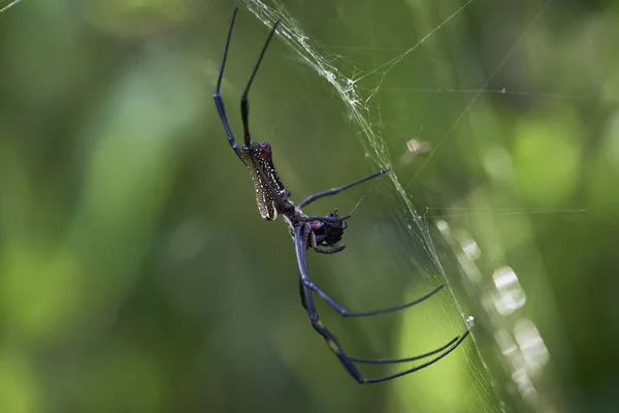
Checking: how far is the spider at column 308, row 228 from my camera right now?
Roughly 18.2 centimetres.
